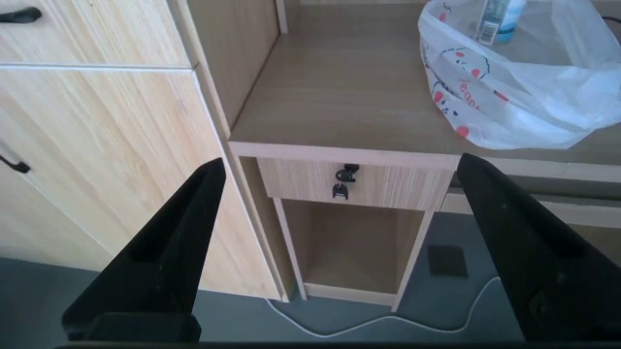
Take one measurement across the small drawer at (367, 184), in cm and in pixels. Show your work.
True size ≈ 28.7 cm
Edges: (263, 178), (446, 190)
Apparent size = sqrt((446 - 263)^2 + (190 - 178)^2) = 183 px
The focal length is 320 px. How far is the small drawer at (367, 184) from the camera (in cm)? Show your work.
Depth = focal length * true size / apparent size = 320 * 28.7 / 183 = 50.2 cm
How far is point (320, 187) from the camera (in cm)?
51.3
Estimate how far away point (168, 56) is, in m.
0.361
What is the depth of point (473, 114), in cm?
40.2
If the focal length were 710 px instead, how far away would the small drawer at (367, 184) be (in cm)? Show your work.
Depth = focal length * true size / apparent size = 710 * 28.7 / 183 = 111.3 cm
